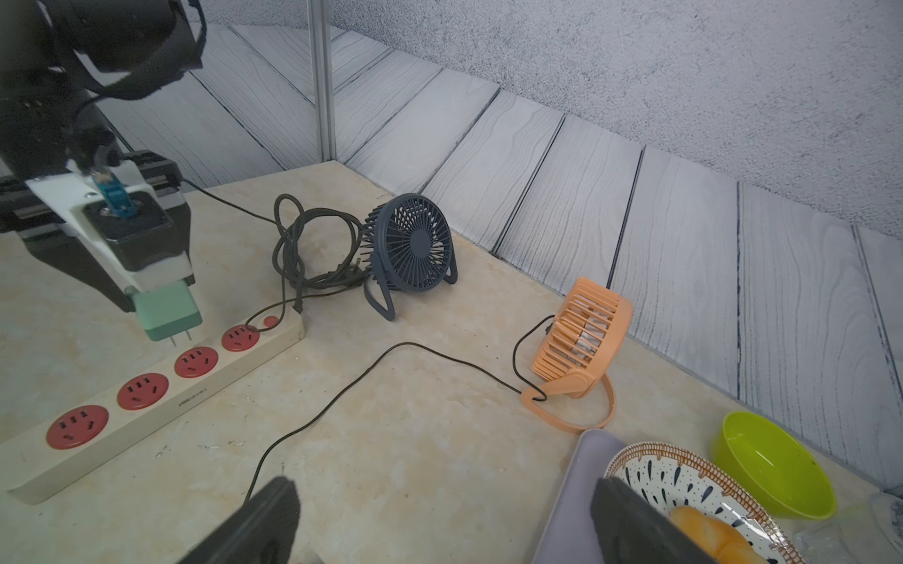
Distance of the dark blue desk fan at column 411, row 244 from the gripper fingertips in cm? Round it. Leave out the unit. 36
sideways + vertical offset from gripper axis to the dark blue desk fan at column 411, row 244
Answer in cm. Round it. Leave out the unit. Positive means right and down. [-5, 4]
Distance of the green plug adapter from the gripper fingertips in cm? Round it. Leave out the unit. 32
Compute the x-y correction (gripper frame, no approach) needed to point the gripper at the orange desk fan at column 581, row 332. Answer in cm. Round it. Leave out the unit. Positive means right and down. [14, 9]
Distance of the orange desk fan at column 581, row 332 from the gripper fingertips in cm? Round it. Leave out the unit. 28
